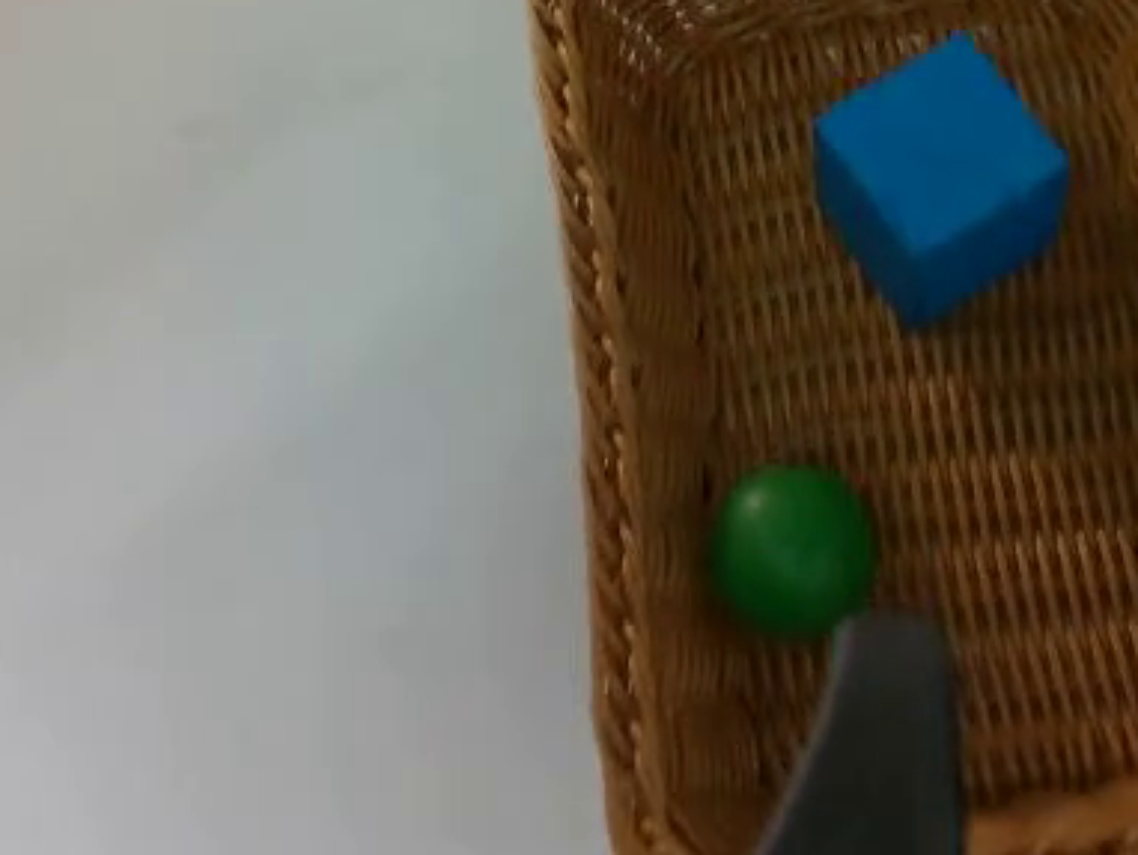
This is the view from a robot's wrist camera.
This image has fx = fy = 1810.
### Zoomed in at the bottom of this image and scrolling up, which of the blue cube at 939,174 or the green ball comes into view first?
the green ball

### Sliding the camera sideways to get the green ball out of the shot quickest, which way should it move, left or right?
left

